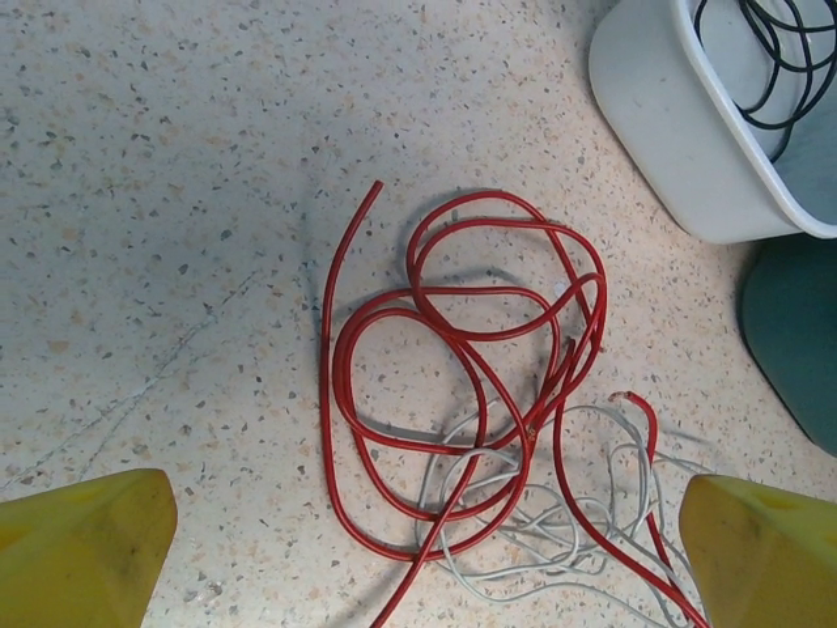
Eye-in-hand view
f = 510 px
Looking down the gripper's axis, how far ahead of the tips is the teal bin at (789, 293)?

In the pointing direction, the distance still to close between the jaws and the teal bin at (789, 293) is 17.7 cm.

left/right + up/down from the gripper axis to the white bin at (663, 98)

The in-plane displacement from the gripper axis to the white bin at (663, 98) amounts to 10.7 cm right and 5.5 cm up.

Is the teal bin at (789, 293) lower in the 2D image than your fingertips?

No.

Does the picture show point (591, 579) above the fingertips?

No.

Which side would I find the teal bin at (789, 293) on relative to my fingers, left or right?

In the photo, the teal bin at (789, 293) is found to the right of the gripper.

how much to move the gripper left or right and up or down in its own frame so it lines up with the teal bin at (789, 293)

In the gripper's own frame, pointing the fingers straight at the teal bin at (789, 293) calls for a shift of 19.1 cm right and 3.8 cm down.

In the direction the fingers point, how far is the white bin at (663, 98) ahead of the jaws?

The along-axis distance from the fingertips to the white bin at (663, 98) works out to 18.3 cm.

